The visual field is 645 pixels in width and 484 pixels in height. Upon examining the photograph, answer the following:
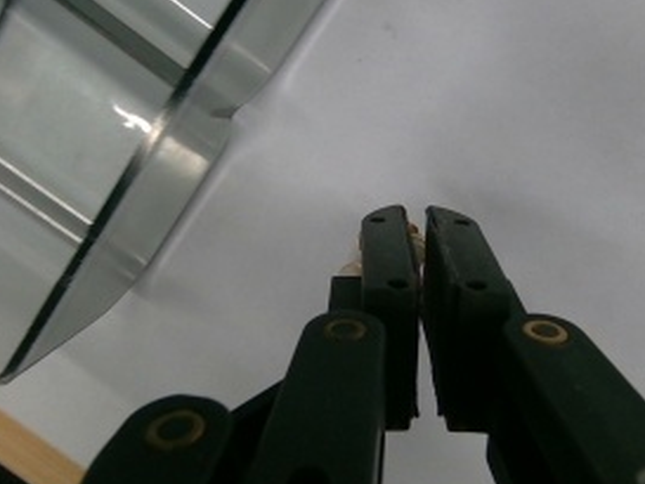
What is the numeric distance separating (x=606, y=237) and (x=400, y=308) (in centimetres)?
7.2

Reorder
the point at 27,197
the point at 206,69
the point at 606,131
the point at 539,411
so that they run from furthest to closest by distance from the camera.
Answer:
1. the point at 27,197
2. the point at 606,131
3. the point at 206,69
4. the point at 539,411

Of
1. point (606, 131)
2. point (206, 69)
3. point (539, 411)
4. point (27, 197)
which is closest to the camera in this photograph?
point (539, 411)

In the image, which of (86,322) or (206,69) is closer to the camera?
(206,69)

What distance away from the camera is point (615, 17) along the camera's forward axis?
0.108m

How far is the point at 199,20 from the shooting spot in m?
0.121

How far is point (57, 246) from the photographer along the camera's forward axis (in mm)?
140

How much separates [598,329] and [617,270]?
0.053 ft

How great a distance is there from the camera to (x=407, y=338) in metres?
0.078

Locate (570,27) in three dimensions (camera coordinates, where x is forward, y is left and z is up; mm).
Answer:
(109, -56, 48)

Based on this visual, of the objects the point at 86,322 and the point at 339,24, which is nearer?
the point at 339,24

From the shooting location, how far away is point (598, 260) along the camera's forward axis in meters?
0.121

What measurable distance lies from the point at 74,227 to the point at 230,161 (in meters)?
0.045

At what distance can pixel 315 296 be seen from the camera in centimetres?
13.4

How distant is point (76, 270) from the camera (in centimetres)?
9.4

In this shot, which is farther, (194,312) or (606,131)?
(194,312)

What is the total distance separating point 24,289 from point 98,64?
0.064 meters

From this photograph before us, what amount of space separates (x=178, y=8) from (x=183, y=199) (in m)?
0.045

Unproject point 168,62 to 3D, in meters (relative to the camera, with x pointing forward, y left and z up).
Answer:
(0.124, 0.036, 0.043)

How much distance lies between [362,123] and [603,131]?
5.7 centimetres

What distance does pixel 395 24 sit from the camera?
11.5 centimetres

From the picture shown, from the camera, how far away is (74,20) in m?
0.125

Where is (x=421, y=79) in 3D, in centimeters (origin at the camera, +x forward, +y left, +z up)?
(11.7, -2.3, 3.8)
